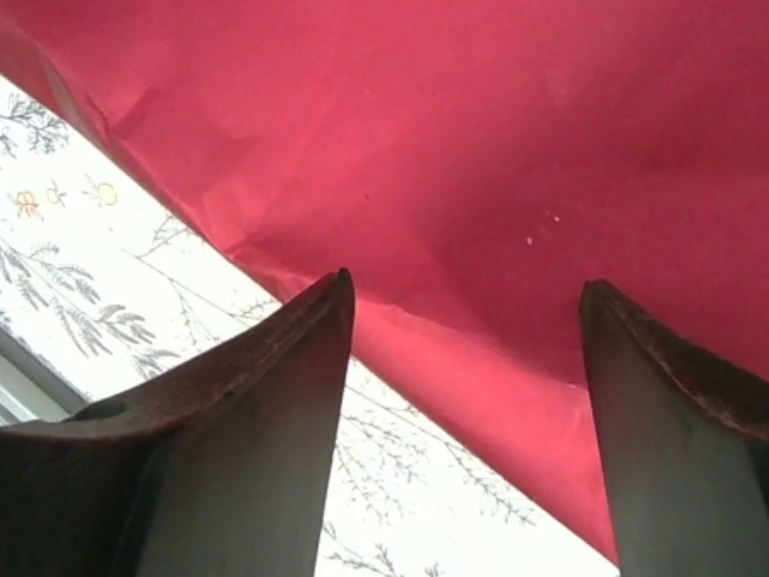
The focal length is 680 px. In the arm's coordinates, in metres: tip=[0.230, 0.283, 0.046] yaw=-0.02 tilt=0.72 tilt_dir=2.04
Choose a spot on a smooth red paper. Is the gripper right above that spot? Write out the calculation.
Smooth red paper: at (482, 53)
Going straight down, the gripper lands at: (509, 254)
Error right in the image ≈ -0.008 m
Error up in the image ≈ 0.051 m
Image right, in the arm's axes = (cos(yaw), sin(yaw)) = (cos(-0.02), sin(-0.02)) = (1.000, -0.020)
Image up, in the arm's axes = (-sin(yaw), cos(yaw)) = (0.020, 1.000)
Move = error right × image right + error up × image up = -0.008 × (1.000, -0.020) + 0.051 × (0.020, 1.000) = (-0.007, 0.051) m
New position = tip + move = (0.230, 0.283) + (-0.007, 0.051) = (0.223, 0.334) m
Length of the move = √((-0.007)² + 0.051²) = 0.051 m
Lined up (within 0.02 m)? 0.051 ≥ 0.02, so no
